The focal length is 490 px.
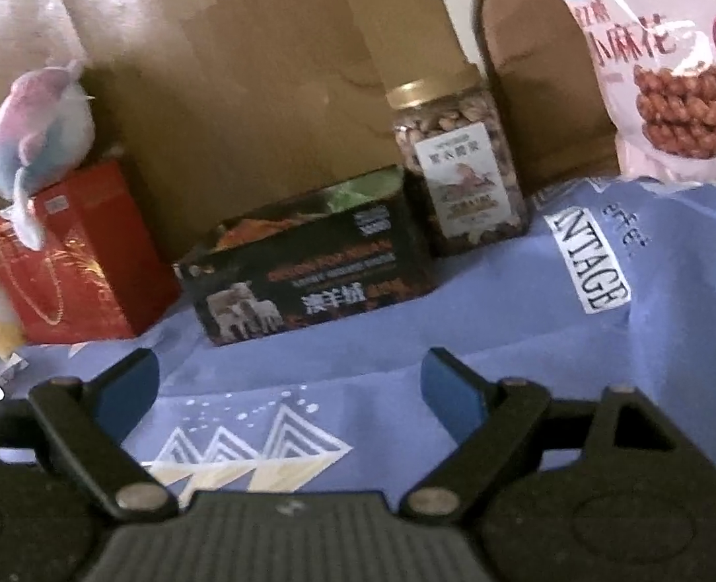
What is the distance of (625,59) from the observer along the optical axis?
323mm

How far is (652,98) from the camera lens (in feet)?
1.058

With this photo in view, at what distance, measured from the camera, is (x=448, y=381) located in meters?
0.116

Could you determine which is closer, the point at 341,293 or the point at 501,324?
the point at 501,324

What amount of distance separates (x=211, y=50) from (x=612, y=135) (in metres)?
0.421

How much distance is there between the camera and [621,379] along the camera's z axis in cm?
21.2

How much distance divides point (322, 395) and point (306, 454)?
0.047 m

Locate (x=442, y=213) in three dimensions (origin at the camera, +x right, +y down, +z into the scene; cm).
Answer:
(7.2, -6.3, 40.6)

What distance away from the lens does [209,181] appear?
53.9 centimetres

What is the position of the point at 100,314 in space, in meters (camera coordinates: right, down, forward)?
(-0.287, 0.032, 0.500)

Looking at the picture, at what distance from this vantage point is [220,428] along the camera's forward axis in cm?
30.0

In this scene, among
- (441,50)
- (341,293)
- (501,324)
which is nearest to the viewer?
(501,324)

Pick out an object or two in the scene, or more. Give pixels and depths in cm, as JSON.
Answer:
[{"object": "pink snack bag", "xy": [678, 59], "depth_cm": 28.1}]

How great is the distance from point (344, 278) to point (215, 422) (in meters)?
0.143

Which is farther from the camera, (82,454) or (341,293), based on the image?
(341,293)

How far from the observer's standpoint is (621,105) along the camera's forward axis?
0.364 m

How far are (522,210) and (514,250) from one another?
0.053 m

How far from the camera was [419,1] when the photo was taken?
0.411 m
